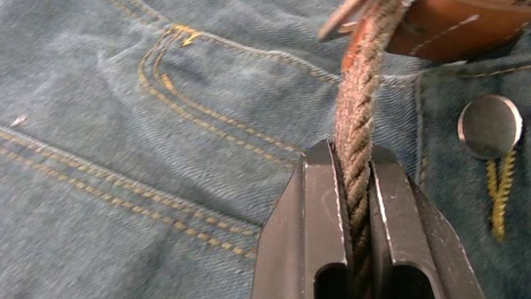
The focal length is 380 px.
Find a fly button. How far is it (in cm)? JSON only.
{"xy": [491, 120], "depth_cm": 10.3}
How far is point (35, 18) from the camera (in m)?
0.18
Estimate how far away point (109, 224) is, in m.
0.11
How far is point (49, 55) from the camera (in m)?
0.17
